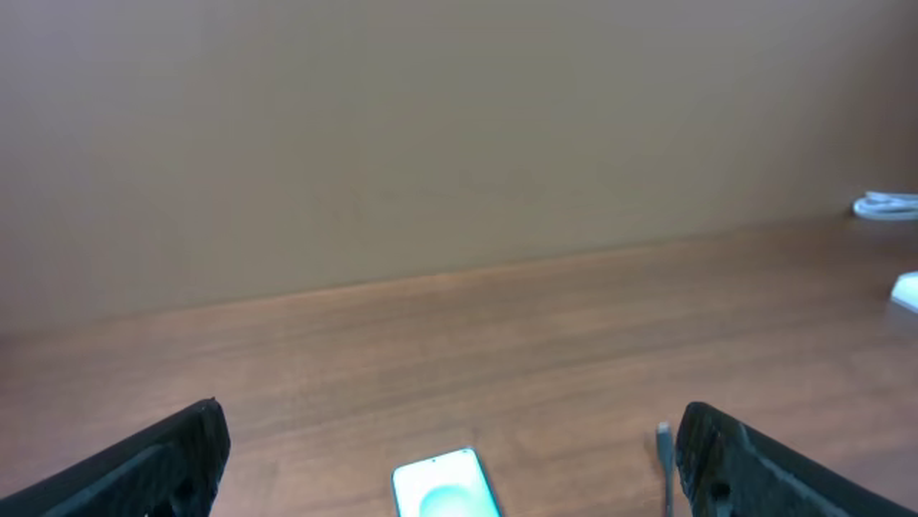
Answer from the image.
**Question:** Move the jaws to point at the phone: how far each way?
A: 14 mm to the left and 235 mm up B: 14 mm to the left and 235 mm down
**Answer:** B

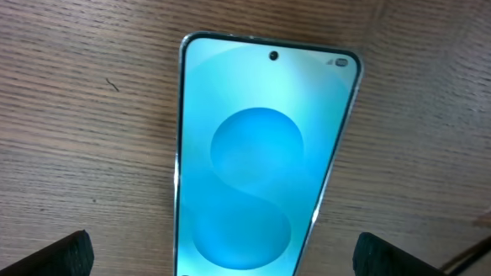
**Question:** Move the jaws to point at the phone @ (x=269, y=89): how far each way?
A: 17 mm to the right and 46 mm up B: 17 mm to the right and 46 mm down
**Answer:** A

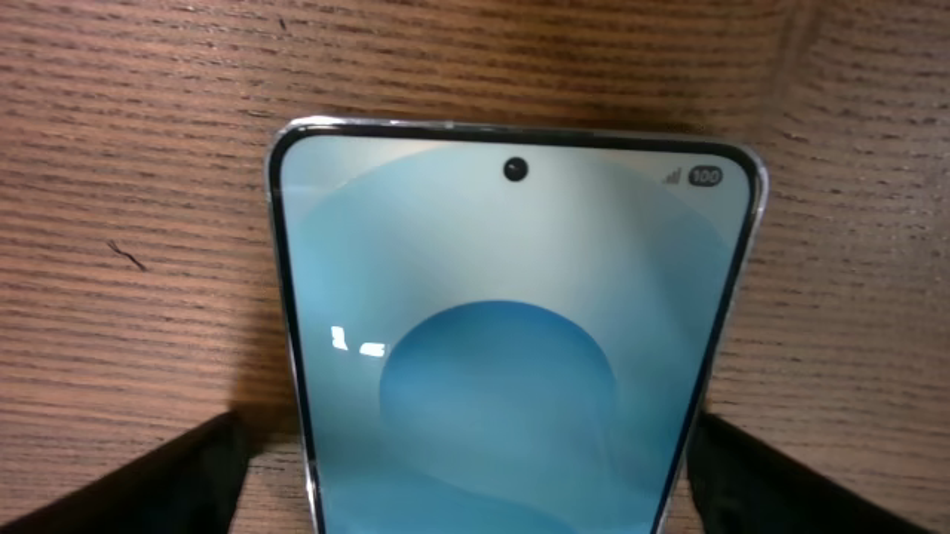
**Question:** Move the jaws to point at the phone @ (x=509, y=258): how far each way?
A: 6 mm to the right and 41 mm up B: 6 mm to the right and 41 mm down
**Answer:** A

